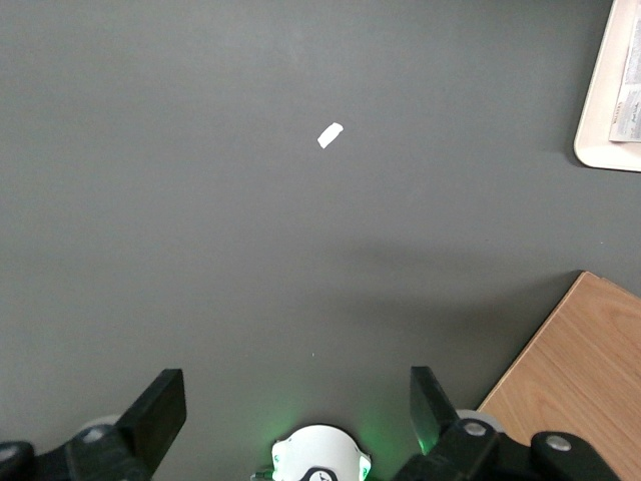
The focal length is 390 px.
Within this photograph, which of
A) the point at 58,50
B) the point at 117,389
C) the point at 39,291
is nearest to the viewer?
the point at 58,50

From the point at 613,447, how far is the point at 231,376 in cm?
55.9

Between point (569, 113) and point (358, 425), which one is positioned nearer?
point (569, 113)

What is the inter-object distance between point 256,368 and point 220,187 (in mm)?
325

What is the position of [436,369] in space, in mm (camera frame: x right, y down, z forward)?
(194, 213, 668)

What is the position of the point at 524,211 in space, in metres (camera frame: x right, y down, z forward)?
(0.301, -0.051, 0.580)

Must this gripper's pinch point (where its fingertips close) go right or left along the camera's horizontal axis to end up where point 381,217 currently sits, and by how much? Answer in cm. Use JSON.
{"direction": "right", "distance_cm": 10.1}

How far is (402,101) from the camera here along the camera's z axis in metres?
0.55

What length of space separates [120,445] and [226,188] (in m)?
0.53

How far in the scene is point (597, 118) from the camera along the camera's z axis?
0.53m

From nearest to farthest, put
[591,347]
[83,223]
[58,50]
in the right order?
[591,347] → [58,50] → [83,223]

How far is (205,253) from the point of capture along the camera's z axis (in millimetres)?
637

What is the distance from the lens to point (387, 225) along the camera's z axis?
60.2cm

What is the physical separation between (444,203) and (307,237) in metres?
0.21

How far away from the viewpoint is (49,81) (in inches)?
22.64

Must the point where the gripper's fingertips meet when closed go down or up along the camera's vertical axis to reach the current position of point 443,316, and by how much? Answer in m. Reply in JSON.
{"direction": "down", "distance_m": 0.063}

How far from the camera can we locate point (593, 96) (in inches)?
20.68

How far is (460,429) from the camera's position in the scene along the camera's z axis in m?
0.10

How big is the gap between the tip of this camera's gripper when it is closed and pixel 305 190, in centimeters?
45.3

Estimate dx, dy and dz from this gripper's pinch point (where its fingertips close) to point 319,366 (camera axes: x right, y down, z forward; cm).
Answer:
(0.6, 15.9, 52.0)

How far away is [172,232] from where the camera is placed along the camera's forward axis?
2.070ft

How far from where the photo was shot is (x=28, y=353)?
0.72 metres

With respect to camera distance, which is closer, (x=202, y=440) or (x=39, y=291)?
(x=39, y=291)

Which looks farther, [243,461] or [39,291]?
[243,461]

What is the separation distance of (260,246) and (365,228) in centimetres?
16.9

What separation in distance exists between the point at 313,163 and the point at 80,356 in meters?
0.56

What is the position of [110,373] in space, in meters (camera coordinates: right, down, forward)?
(-0.398, 0.238, 0.722)
